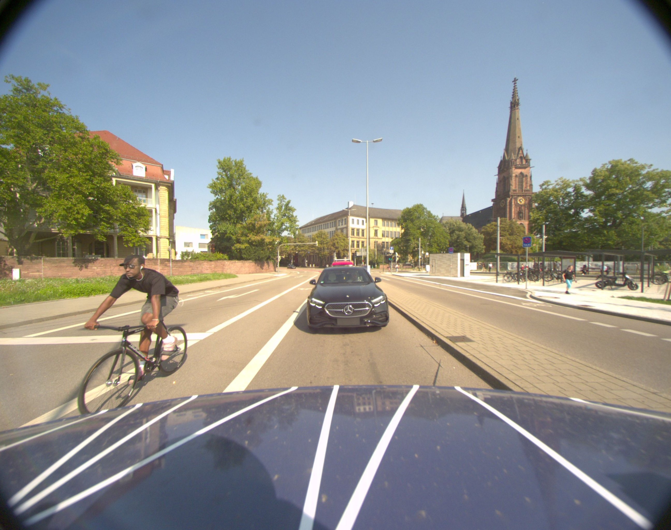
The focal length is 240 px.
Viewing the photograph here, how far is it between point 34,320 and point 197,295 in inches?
257

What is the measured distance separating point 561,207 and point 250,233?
68548 millimetres

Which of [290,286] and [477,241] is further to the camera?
[477,241]

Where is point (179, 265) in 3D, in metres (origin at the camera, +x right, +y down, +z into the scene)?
(-20.49, -0.26, 30.72)

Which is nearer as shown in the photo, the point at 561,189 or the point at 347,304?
the point at 347,304

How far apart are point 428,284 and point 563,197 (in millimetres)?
56744

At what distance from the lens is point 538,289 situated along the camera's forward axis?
15113mm

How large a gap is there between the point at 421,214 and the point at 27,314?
3034 inches

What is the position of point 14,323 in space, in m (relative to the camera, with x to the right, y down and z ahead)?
(-9.83, 1.69, 7.18)

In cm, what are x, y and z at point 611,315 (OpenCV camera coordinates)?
(841, 147, 722)

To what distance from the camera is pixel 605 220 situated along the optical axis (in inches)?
1776

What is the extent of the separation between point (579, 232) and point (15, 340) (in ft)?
220

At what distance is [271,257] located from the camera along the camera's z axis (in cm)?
5226

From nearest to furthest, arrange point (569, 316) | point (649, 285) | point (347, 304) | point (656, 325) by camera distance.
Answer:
point (347, 304)
point (656, 325)
point (569, 316)
point (649, 285)

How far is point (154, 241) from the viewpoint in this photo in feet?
120

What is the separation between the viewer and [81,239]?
112 feet

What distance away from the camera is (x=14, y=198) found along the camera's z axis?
838 inches

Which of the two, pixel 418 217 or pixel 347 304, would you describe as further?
pixel 418 217

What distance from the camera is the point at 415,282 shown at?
19866 millimetres

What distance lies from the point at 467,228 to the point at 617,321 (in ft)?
247

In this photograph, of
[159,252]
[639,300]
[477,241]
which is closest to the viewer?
[639,300]

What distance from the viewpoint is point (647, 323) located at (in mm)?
6340

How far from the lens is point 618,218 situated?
41.7 metres
